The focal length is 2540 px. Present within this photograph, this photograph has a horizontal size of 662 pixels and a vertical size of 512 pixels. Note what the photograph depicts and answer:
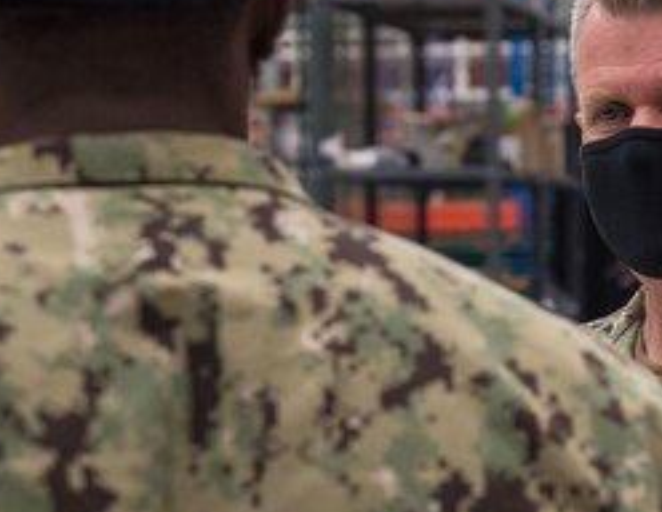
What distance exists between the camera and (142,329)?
1.08m

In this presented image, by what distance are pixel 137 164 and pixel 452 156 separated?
6.84 metres

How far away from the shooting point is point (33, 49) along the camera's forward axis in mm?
1144

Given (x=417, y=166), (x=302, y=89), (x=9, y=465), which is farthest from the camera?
(x=302, y=89)

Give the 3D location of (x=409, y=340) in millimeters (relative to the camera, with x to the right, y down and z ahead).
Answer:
(35, 37, 1120)

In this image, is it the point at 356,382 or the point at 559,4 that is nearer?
the point at 356,382

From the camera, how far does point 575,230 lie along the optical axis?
867cm

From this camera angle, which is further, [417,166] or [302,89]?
[302,89]

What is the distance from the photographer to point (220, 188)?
1.14 m

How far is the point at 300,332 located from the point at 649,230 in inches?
46.4

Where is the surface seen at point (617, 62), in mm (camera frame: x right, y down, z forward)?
(259, -175, 2281)

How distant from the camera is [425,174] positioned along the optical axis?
25.5ft

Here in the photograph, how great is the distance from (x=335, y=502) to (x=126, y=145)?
184 millimetres

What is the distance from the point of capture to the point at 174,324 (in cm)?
109

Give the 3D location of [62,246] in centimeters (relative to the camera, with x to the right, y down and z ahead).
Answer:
(-12, 0, 110)

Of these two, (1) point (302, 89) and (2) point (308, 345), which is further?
(1) point (302, 89)

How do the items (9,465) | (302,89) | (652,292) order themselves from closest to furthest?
(9,465)
(652,292)
(302,89)

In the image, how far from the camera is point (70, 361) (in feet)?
3.52

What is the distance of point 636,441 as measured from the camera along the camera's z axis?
114 centimetres

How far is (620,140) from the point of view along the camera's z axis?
233 centimetres

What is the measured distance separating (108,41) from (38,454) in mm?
195

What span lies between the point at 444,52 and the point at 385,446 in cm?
1146

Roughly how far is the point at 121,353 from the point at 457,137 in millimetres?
6917
